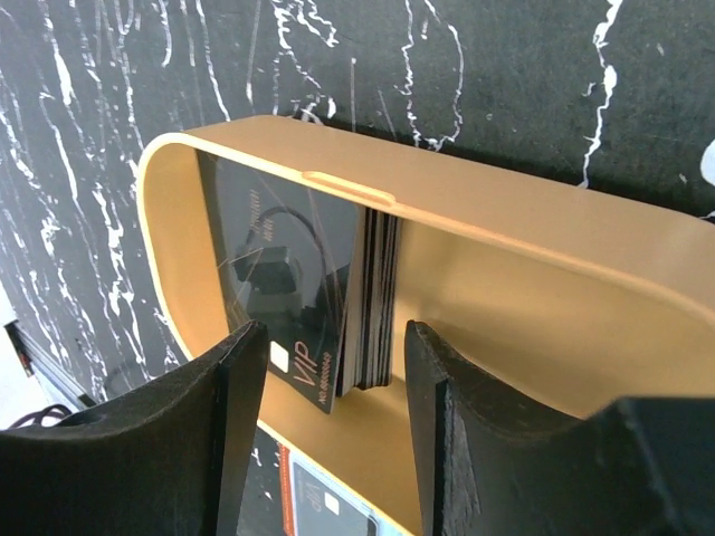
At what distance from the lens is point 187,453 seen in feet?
0.251

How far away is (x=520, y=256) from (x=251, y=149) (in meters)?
0.076

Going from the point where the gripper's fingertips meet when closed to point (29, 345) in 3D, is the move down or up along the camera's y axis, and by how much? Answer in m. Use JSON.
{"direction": "down", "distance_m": 0.089}

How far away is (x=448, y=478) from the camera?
0.082 m

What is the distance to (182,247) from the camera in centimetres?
17.7

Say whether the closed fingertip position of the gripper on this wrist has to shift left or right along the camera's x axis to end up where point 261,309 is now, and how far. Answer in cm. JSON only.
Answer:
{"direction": "left", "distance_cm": 2.7}

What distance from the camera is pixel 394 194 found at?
0.329 ft

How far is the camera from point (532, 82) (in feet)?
0.366

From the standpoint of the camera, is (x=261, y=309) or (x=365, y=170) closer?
(x=365, y=170)

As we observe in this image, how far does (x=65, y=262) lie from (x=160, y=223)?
0.952 ft

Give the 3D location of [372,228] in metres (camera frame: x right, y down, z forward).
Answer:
(0.004, -0.011, 0.139)

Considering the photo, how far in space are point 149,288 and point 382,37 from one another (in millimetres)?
235

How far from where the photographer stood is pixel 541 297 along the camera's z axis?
12.9 cm

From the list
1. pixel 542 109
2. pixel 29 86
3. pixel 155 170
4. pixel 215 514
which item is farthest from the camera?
pixel 29 86

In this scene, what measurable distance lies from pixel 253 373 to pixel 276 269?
46 mm

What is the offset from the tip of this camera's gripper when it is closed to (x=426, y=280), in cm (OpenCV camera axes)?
(2.9, -1.5, 0.4)

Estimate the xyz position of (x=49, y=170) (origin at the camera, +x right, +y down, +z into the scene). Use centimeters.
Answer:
(-21.6, -6.9, 33.8)

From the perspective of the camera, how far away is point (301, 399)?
18.1 centimetres

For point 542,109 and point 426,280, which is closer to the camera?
point 542,109

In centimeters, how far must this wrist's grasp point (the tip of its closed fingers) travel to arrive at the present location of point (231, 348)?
4.1

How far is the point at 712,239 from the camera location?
8.8 cm

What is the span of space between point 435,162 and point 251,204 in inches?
2.56

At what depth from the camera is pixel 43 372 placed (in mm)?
681

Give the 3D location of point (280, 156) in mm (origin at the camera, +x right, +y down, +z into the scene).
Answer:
(-19, -28, 122)

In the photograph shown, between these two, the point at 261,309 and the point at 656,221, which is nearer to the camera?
the point at 656,221

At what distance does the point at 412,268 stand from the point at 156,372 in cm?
27.8

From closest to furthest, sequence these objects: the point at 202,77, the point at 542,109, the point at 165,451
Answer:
the point at 165,451 → the point at 542,109 → the point at 202,77
